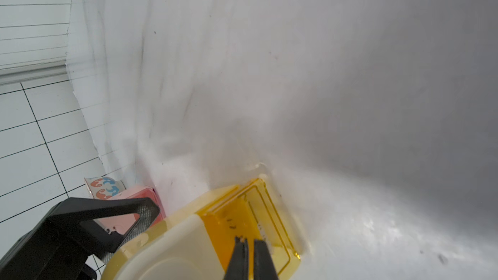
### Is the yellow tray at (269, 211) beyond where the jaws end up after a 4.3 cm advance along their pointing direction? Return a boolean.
False

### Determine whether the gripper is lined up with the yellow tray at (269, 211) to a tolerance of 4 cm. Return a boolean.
True

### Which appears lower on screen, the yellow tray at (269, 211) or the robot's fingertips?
The robot's fingertips

